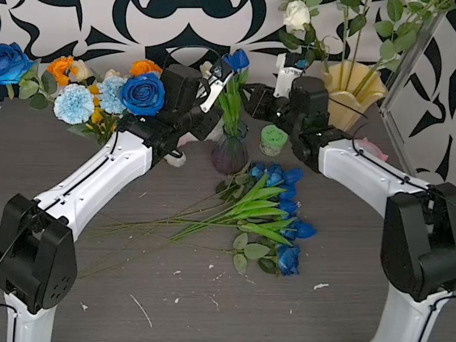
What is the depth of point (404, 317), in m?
0.578
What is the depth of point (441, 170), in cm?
104.4
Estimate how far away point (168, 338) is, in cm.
82.8
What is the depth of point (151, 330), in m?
0.837
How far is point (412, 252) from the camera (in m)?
0.513
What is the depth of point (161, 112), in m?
0.673
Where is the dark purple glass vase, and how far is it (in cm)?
(230, 155), 103.3 cm
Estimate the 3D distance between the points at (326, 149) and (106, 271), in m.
0.525
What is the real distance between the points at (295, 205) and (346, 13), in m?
0.442
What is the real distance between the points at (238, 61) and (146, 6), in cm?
29.2
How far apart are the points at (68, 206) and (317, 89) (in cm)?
46.5
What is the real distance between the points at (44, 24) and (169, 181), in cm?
51.3
